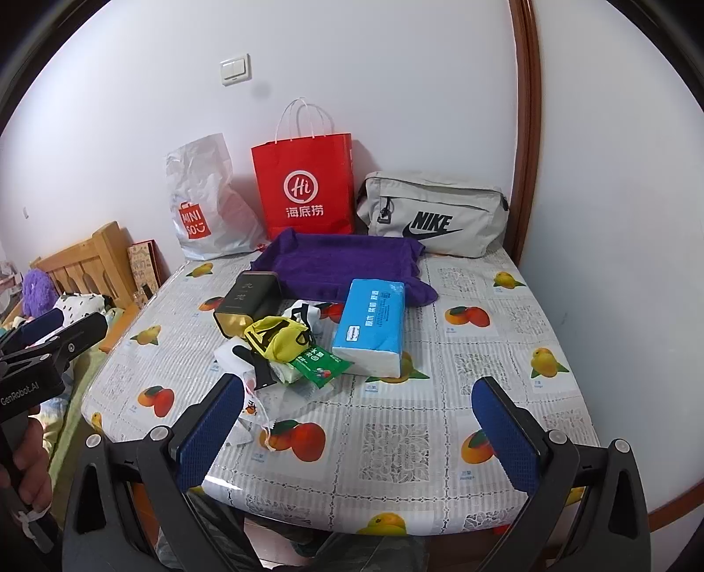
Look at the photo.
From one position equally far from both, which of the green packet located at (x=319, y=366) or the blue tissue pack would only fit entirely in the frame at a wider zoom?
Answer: the blue tissue pack
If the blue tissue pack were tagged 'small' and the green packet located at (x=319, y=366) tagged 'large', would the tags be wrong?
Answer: yes
